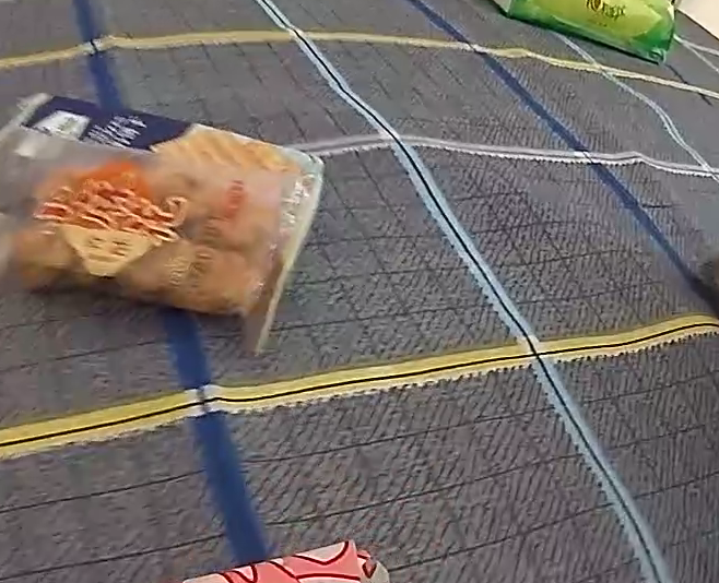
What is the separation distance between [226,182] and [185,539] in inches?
3.69

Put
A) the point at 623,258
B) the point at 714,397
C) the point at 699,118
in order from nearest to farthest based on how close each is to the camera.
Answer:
the point at 714,397 → the point at 623,258 → the point at 699,118

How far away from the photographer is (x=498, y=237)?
0.244 m

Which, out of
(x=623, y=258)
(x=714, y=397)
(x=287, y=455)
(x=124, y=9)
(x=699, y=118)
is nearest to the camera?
(x=287, y=455)

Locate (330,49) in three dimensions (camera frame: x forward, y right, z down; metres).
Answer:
(0.334, -0.011, -0.127)

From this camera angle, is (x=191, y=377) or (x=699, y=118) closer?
(x=191, y=377)

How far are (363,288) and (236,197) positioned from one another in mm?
52

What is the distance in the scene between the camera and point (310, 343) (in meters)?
0.188

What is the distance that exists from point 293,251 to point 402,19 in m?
0.264

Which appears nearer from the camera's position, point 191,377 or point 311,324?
point 191,377

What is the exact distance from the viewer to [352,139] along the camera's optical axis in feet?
0.887

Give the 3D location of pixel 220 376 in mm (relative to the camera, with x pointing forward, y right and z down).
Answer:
(172, -36, 22)

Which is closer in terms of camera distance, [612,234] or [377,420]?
[377,420]

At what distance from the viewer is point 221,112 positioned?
0.875 feet

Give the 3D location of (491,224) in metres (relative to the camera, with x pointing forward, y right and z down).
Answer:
(0.249, 0.049, -0.026)

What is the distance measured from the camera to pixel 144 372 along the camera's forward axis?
16.8cm

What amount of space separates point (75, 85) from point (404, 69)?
15.8 cm

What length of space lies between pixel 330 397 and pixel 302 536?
0.041 metres

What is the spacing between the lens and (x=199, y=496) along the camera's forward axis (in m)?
0.147

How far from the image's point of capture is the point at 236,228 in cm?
17.3

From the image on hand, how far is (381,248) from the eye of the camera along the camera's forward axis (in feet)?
0.735

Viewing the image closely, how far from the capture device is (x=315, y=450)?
0.534ft
